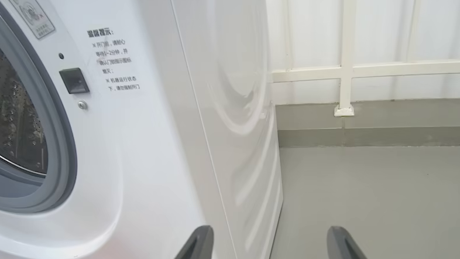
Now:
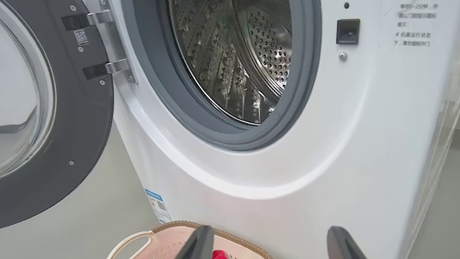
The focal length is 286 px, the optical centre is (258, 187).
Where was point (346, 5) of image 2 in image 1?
[61, 56]
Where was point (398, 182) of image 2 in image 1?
[180, 213]
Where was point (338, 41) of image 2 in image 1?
[70, 91]
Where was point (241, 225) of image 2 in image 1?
out of view
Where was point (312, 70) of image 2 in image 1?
[64, 120]
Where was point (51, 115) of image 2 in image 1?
out of view
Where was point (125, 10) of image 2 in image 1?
out of view
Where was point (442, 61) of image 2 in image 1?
[155, 100]
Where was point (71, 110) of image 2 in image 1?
out of view
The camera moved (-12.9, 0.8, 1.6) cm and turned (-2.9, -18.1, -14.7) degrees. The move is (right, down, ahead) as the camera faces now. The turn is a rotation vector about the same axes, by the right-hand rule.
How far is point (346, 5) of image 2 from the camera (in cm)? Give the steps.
Match in image 1: (61, 56)
Lens distortion: too large to triangulate
Depth ~ 24.9 cm
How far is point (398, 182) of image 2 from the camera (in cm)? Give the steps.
Match in image 1: (180, 213)
Lens distortion: small
Corrected for the turn = (180, 213) rotated by (2.9, 18.1, 14.7) degrees = (269, 189)
Disparity in x = 269 - 398 = -129 px
Pixels from centre = 269 - 258 = 11 px
Depth = (focal length * move right - pixels from centre * move ahead) / disparity = (286 * (-12.9) - 11 * 1.6) / (-129) = (-3689.4 - 17.6) / (-129) = -3707 / (-129) = 28.7 cm
